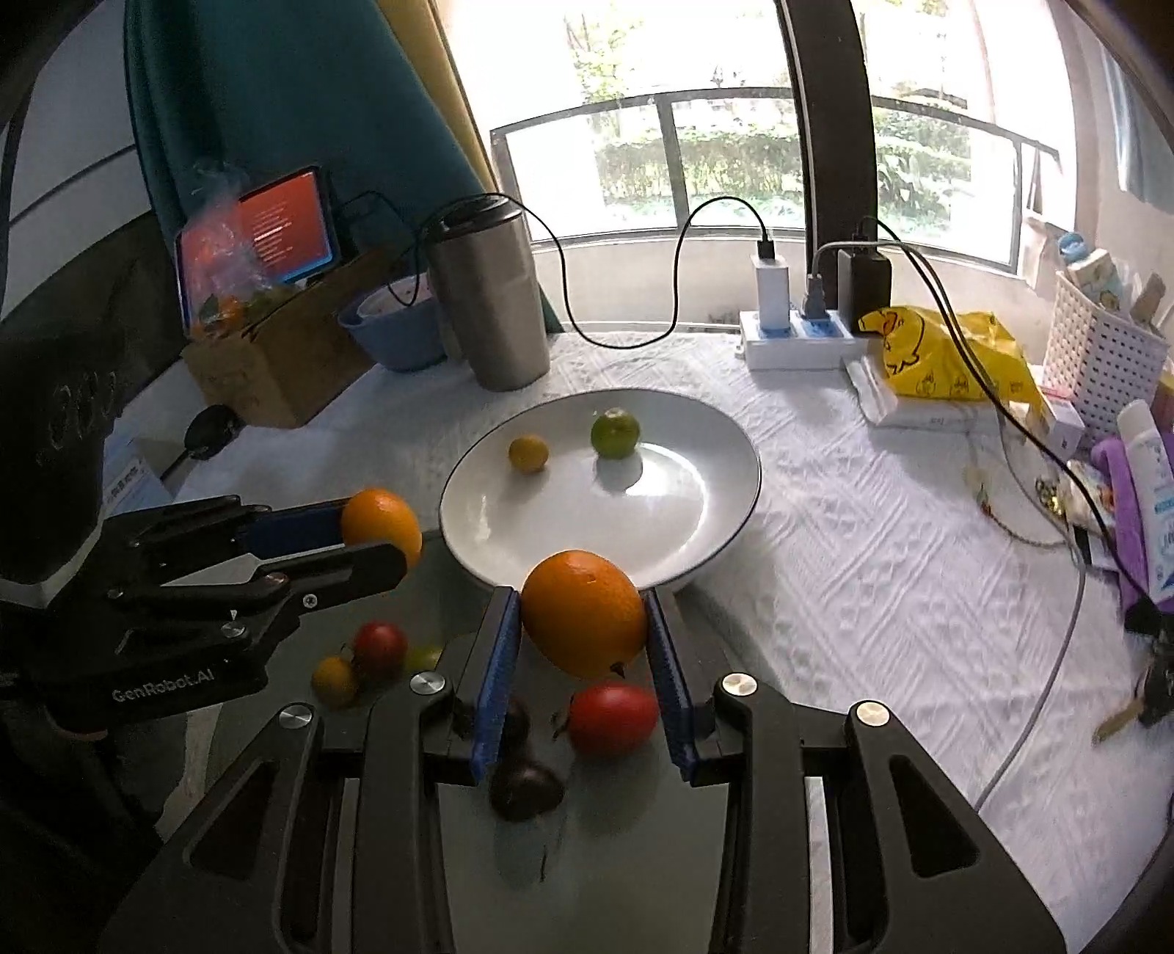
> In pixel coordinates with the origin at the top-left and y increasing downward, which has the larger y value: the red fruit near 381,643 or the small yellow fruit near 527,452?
The red fruit.
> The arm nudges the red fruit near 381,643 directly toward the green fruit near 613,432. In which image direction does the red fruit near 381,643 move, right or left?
Right.
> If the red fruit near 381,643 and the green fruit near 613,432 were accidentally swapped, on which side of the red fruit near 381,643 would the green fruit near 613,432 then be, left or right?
Left.
